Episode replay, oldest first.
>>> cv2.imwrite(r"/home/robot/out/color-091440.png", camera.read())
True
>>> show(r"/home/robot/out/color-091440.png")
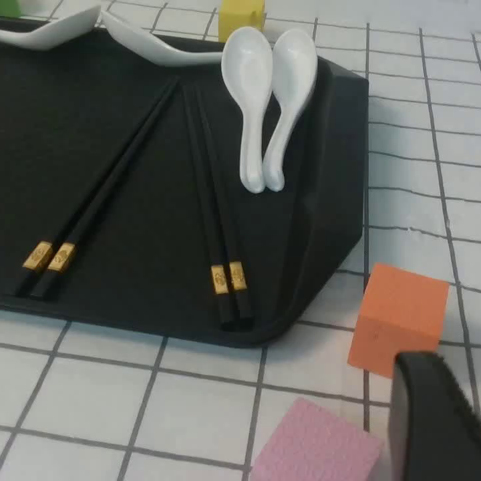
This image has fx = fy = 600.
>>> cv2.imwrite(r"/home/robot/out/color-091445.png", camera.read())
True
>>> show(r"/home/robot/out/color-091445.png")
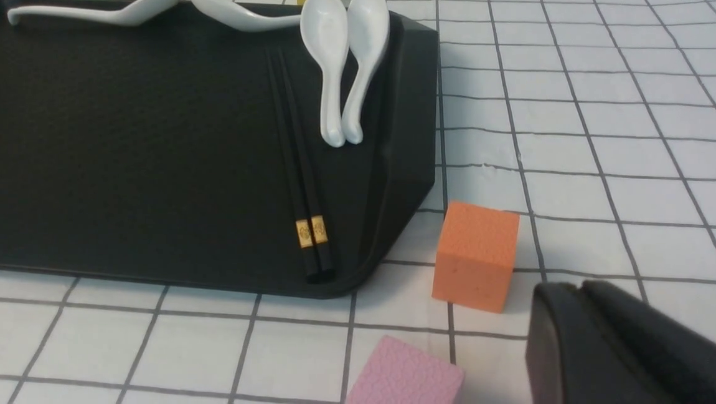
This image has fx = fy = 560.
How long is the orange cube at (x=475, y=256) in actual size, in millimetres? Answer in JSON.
{"value_mm": 50}
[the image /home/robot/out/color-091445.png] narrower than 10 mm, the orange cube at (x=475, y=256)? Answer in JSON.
{"value": false}
